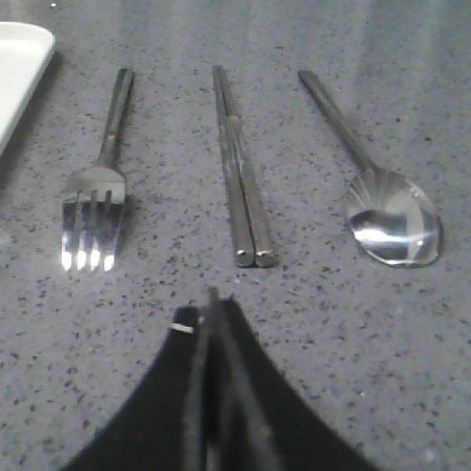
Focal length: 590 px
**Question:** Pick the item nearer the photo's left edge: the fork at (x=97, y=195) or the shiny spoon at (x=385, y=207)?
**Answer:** the fork

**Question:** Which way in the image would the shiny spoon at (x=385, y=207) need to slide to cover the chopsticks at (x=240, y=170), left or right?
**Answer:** left

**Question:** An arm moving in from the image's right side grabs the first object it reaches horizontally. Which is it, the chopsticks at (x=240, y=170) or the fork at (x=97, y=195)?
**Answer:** the chopsticks

